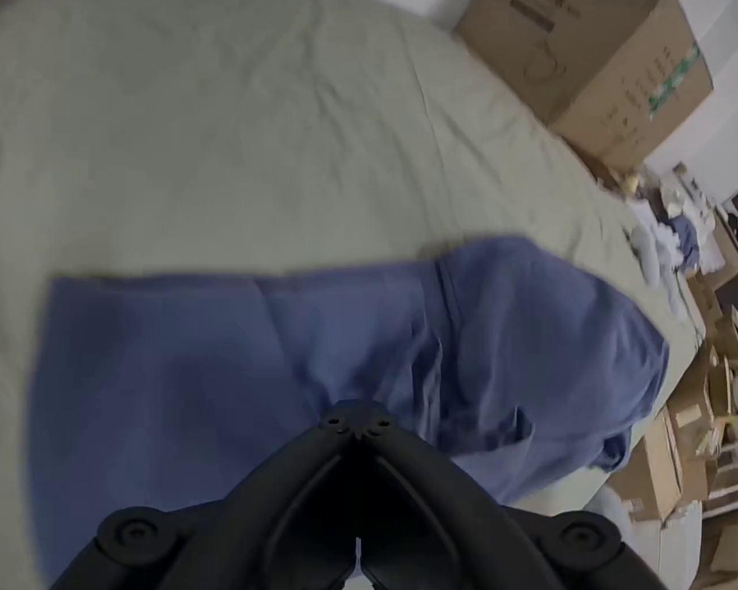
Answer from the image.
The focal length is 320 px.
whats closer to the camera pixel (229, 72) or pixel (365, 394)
Pretty sure it's pixel (365, 394).
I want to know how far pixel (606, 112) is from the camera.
Looks like 22.6 inches.
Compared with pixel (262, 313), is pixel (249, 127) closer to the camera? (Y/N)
N.
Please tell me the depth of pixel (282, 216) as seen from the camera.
I'd estimate 7.9 inches.
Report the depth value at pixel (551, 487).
Approximately 7.4 inches.
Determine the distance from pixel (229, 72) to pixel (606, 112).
approx 32.6 inches
